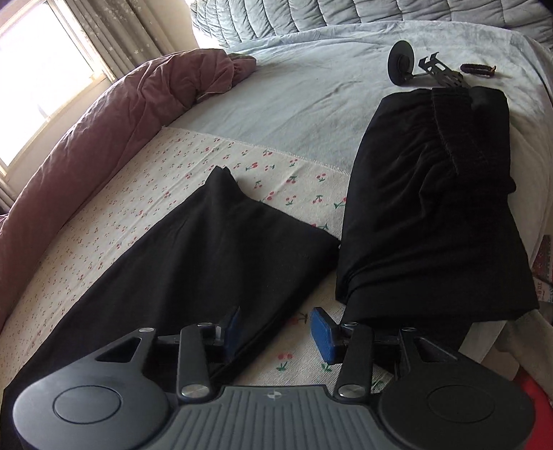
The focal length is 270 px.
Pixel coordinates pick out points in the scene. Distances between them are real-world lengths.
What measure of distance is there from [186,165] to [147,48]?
2200 millimetres

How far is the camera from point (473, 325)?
11.8cm

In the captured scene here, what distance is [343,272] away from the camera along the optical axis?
0.16 meters

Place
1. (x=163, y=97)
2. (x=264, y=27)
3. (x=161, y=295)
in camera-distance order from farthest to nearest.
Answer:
(x=264, y=27), (x=163, y=97), (x=161, y=295)

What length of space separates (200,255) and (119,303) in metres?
0.10

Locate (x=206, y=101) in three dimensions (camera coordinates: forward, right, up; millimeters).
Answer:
(674, -187, 340)

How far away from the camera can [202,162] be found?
1.332 ft

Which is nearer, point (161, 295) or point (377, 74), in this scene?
point (161, 295)

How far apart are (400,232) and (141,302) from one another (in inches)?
8.55

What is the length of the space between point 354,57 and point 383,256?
547 millimetres

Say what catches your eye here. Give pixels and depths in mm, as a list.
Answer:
- pants [208, 254]: 241 mm

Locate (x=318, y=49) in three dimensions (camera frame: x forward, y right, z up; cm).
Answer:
(63.4, 11.4, 48.7)

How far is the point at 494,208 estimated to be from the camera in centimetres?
13.2

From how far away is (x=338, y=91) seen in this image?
0.40 meters

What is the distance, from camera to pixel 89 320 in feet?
0.74

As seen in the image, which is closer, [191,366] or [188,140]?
[191,366]

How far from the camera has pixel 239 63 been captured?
66.3cm

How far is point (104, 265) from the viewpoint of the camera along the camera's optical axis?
1.101ft
